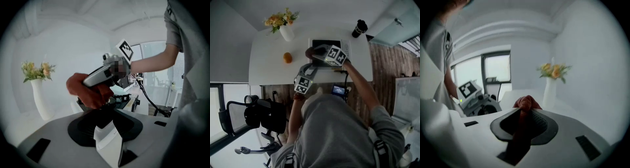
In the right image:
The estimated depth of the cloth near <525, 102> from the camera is 102 mm.
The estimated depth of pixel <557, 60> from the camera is 949 mm.
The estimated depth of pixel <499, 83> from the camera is 1357 mm.
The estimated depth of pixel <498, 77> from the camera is 1421 mm.
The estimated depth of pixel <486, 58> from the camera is 1222 mm.
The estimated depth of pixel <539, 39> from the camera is 1004 mm.
